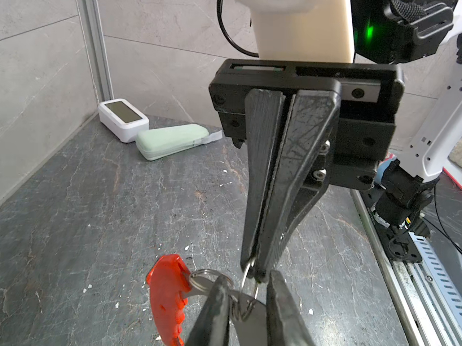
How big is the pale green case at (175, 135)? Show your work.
Physical span ≈ 17.0 cm
Edges: (138, 148), (204, 127)
Apparent span = √((204 − 138)² + (148 − 127)²) = 69 px
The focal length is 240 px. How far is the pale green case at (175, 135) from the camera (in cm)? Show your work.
Depth = focal length × physical span / apparent span = 240 × 17.0 / 69 = 59.1 cm
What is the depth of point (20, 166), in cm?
48.5
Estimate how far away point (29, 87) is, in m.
0.49
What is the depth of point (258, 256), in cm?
9.4
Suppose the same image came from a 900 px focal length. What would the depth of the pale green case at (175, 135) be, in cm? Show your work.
Depth = focal length × physical span / apparent span = 900 × 17.0 / 69 = 221.7 cm
